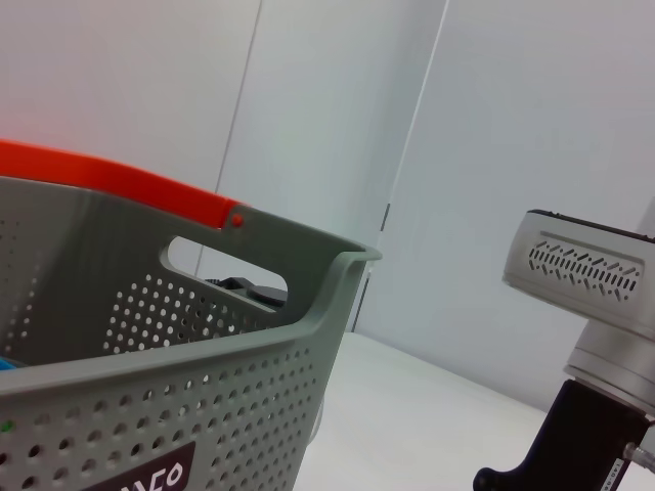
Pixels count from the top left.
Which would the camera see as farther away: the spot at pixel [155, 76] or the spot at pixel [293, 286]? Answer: The spot at pixel [155, 76].
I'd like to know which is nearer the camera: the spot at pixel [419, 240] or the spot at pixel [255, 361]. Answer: The spot at pixel [255, 361].
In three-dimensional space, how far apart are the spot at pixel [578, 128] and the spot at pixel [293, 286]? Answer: 585mm.
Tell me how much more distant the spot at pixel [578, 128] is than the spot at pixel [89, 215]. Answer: 363mm.
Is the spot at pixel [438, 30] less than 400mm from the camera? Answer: No.
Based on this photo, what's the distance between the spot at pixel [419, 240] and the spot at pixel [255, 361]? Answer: 683mm.
